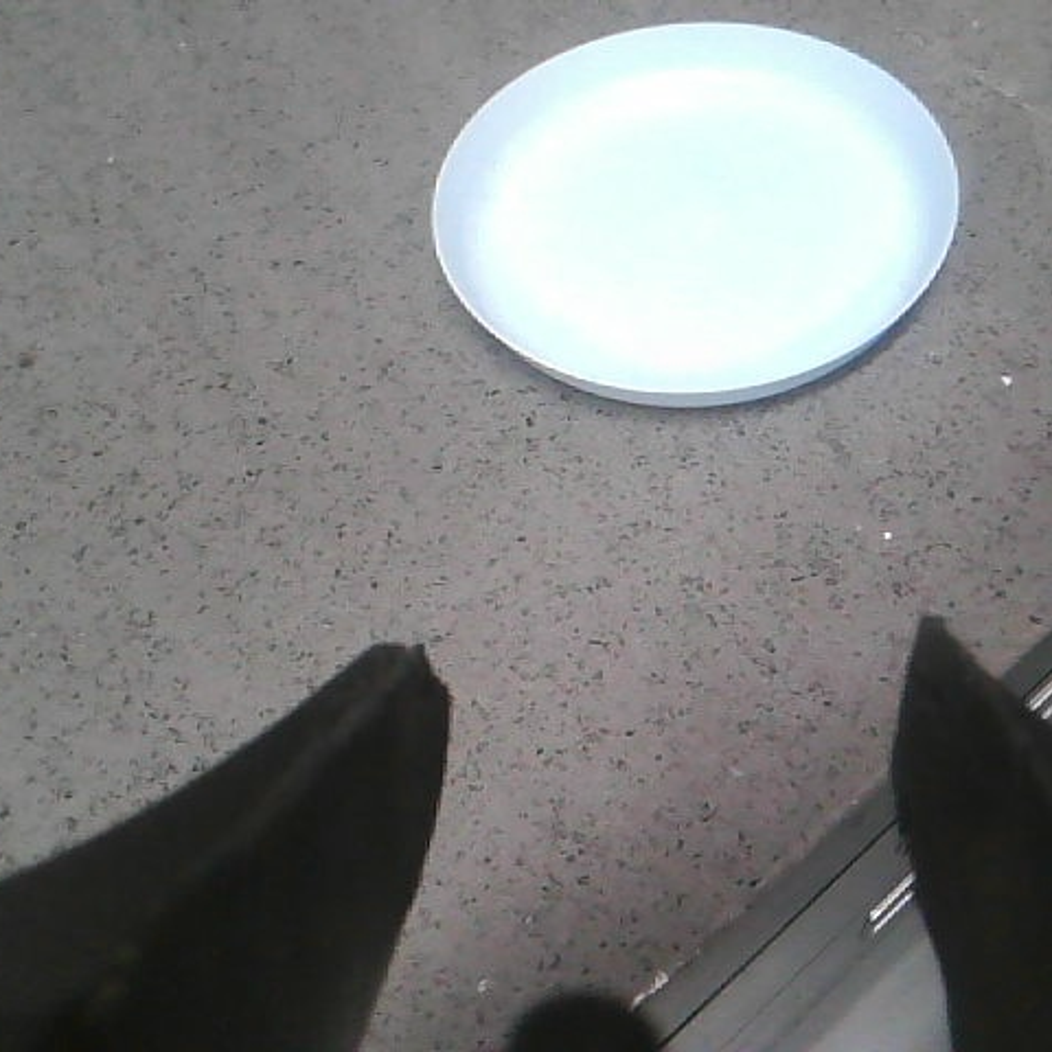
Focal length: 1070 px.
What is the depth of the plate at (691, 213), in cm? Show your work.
Real size ≈ 18.1 cm
Opposite edges: (432, 214), (956, 214)
Apparent size = 956 - 432 = 524 px
Depth = focal length * real size / apparent size = 1070 * 18.1 / 524 = 37.0 cm
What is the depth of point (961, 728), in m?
0.104
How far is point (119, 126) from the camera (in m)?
0.451
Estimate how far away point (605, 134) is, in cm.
41.9
